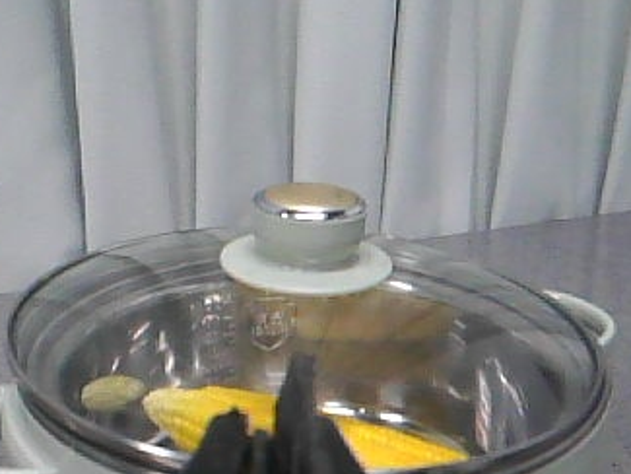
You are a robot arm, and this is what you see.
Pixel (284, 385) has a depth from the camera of 0.137m.
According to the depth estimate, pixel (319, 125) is 0.857m from the camera.
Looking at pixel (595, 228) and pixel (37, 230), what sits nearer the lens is pixel (37, 230).
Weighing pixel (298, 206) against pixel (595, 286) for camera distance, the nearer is pixel (298, 206).
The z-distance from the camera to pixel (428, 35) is 0.869m.
